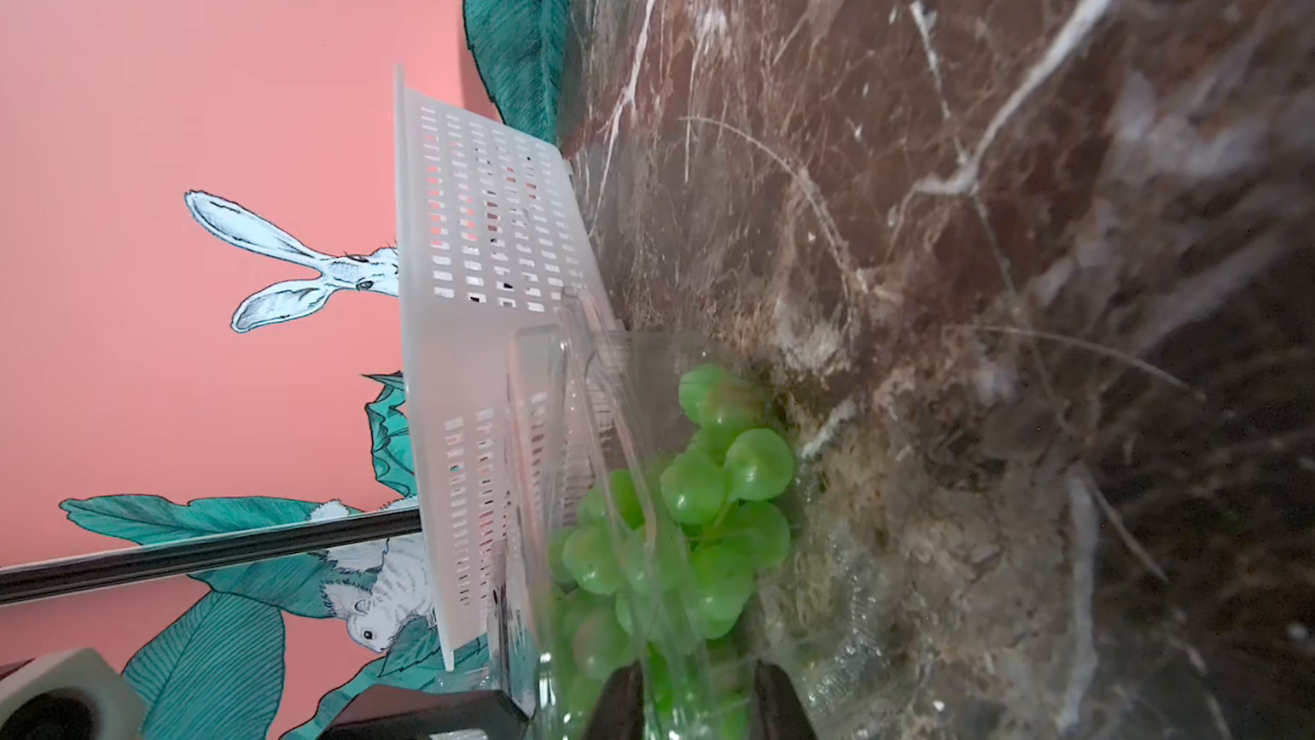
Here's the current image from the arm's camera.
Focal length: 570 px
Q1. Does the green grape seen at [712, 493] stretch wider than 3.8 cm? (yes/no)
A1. no

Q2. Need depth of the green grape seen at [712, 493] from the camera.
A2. 15.5 cm

